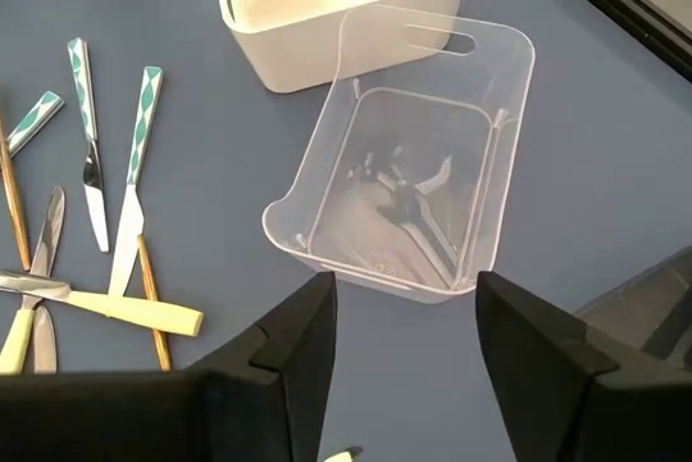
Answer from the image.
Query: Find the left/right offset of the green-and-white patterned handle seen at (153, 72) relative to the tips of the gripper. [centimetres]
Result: 21.1 centimetres to the left
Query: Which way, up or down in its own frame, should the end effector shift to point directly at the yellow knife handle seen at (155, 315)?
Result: down
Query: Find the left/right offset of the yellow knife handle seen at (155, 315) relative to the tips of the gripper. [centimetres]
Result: 16.1 centimetres to the left
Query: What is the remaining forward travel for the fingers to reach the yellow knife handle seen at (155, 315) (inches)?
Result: 6.3 inches
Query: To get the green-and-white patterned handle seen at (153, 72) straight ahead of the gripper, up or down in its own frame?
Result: up
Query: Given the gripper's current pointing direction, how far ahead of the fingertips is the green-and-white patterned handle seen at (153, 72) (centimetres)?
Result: 31.7 centimetres
